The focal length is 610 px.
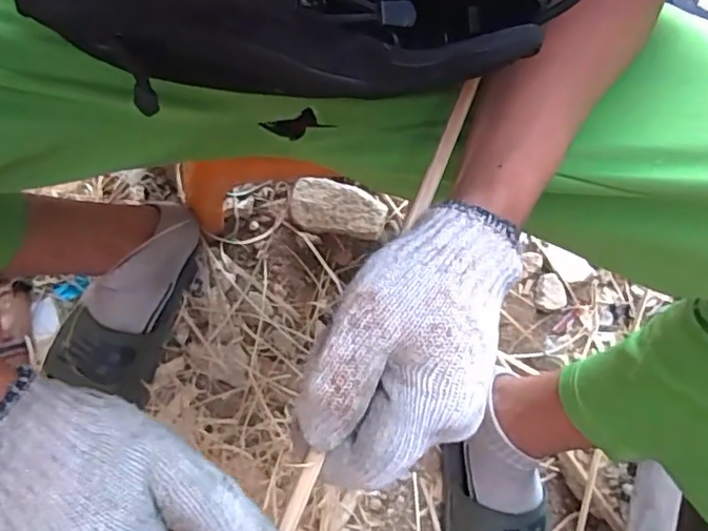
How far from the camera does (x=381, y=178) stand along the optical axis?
18.31 inches

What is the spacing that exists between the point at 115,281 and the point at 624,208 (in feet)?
1.557

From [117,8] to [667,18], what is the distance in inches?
13.43

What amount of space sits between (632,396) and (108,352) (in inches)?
19.23

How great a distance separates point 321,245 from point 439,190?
43.1 centimetres

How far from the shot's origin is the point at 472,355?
286 millimetres

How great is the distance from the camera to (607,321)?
2.673ft

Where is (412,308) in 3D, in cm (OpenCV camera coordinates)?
(2.6, 1.9, 28.3)

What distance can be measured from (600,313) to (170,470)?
0.671m

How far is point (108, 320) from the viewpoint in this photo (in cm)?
61.9

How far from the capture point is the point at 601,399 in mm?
532

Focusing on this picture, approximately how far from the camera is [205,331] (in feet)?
2.324

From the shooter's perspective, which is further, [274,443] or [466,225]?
[274,443]

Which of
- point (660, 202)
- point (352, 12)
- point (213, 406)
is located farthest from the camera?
point (213, 406)

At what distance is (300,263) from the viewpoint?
2.521 feet

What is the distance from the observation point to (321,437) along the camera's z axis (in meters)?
0.293

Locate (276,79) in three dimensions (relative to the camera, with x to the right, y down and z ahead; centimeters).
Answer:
(-3.7, -8.7, 27.7)

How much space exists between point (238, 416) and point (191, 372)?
0.076 m

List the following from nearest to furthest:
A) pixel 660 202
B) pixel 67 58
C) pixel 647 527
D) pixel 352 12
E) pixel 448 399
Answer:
pixel 352 12 → pixel 448 399 → pixel 660 202 → pixel 67 58 → pixel 647 527

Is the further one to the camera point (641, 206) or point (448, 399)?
point (641, 206)

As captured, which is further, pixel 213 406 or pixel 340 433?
pixel 213 406

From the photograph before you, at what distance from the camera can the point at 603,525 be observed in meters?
0.745

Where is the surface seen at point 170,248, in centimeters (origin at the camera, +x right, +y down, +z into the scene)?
(-19.8, -1.9, 65.5)
